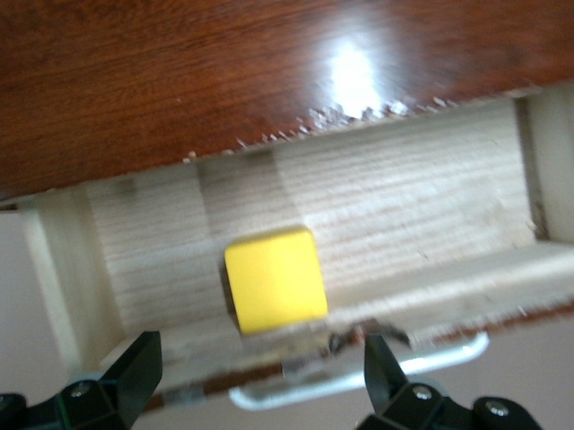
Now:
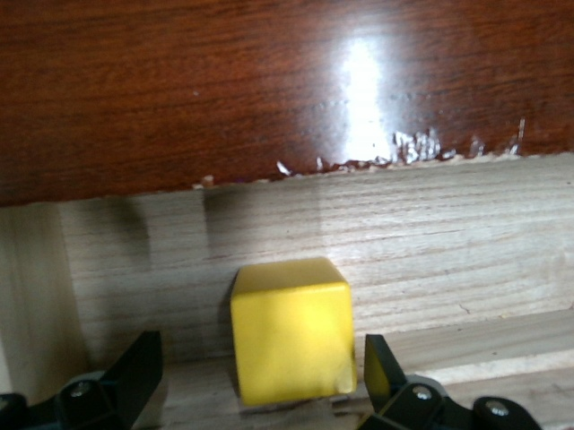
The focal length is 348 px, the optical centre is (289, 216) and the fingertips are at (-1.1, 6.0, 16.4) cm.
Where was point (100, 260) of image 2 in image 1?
[126, 243]
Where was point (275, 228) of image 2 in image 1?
[259, 204]
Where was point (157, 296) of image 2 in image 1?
[172, 268]
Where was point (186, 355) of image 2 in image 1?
[200, 314]
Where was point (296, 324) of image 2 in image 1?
[275, 265]
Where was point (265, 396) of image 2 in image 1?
[257, 322]
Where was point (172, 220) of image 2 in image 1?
[178, 206]
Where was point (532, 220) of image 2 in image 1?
[468, 176]
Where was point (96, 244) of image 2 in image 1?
[121, 231]
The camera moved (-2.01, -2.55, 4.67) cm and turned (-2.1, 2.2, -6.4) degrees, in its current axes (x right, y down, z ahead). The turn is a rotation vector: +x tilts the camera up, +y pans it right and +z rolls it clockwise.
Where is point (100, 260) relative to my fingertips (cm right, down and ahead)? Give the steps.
Same point in image 1: (126, 243)
Lens distortion: small
Corrected for the turn = (126, 243) rotated by (2.1, -2.2, 6.4) degrees = (108, 211)
Parallax in y = 211 − 260 = -49 px
Pixels from centre = 211 − 216 = -5 px
Depth = (focal length × move down − pixels from centre × move ahead) ÷ parallax = (348 × (-2.55) − (-5) × 4.67) ÷ (-49) = (-887.4 − (-23.35)) ÷ (-49) = -864.05 ÷ (-49) = 17.6 cm
Right of the camera = (x − centre x) × depth ÷ focal length = (100 − 289) × 17.6 ÷ 348 = -9.6 cm
Down from the camera = (y − centre y) × depth ÷ focal length = (260 − 216) × 17.6 ÷ 348 = 2.2 cm
Offset = (right, down, depth) − fingertips = (-9.6, 2.2, 17.6) − (-1.1, 6.0, 16.4) = (-8.5, -3.8, 1.2) cm
Between the fingers? no
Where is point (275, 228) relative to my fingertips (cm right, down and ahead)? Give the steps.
Same point in image 1: (259, 204)
Lens distortion: small
Corrected for the turn = (259, 204) rotated by (2.1, -2.2, 6.4) degrees = (248, 187)
Parallax in y = 187 − 228 = -41 px
Pixels from centre = 187 − 216 = -29 px
Depth = (focal length × move down − pixels from centre × move ahead) ÷ parallax = (348 × (-2.55) − (-29) × 4.67) ÷ (-41) = (-887.4 − (-135.43)) ÷ (-41) = -751.97 ÷ (-41) = 18.3 cm
Right of the camera = (x − centre x) × depth ÷ focal length = (275 − 289) × 18.3 ÷ 348 = -0.7 cm
Down from the camera = (y − centre y) × depth ÷ focal length = (228 − 216) × 18.3 ÷ 348 = 0.6 cm
Offset = (right, down, depth) − fingertips = (-0.7, 0.6, 18.3) − (-1.1, 6.0, 16.4) = (0.4, -5.4, 1.9) cm
Between the fingers? no
